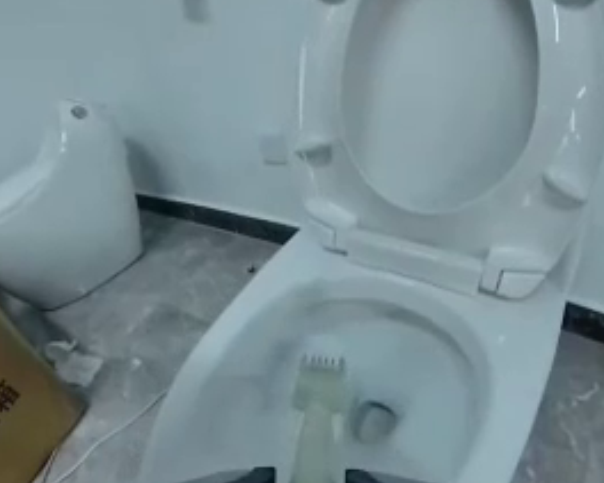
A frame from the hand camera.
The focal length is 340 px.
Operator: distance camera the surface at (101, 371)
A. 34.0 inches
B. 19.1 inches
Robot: A. 34.0 inches
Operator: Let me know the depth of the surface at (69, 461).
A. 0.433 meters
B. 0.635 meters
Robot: B. 0.635 meters
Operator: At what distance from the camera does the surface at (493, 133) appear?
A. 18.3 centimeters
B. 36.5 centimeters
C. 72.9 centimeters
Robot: B. 36.5 centimeters
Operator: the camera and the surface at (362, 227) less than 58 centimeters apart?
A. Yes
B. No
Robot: A. Yes
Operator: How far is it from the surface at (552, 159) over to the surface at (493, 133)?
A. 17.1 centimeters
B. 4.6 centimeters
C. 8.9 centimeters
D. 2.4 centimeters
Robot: C. 8.9 centimeters
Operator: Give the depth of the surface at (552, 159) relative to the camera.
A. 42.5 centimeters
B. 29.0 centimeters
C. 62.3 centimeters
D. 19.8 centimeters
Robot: B. 29.0 centimeters
